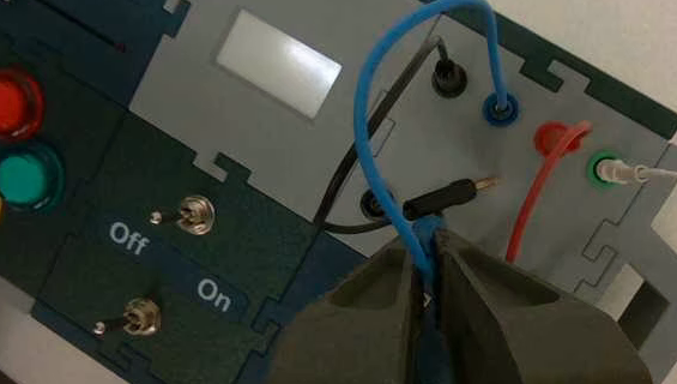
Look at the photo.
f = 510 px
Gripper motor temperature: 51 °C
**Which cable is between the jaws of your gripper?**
The blue cable is between the jaws of your gripper.

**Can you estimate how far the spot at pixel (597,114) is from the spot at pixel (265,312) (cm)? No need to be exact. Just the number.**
16

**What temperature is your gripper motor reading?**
Your gripper motor is reading 51 °C.

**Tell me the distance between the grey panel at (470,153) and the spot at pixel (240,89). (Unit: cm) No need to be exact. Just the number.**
10

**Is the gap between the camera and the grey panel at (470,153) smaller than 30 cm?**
yes

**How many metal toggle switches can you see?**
There are two metal toggle switches.

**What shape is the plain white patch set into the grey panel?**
Rectangle

